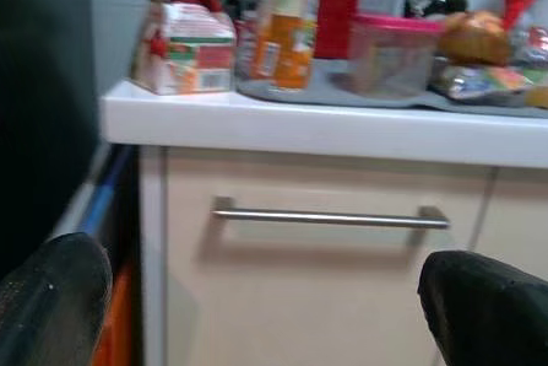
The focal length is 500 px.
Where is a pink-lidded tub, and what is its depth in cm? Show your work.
Location: (391, 50)
Opposite edges: (349, 52), (432, 62)
Size in pixels = √((432 − 349)² + (62 − 52)²) = 84 px
Physical size ≈ 6.9 cm
Depth = focal length × physical size / size in pixels = 500 × 6.9 / 84 = 41.1 cm
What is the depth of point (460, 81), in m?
0.42
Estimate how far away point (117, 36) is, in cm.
85.1
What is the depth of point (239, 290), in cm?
46.2
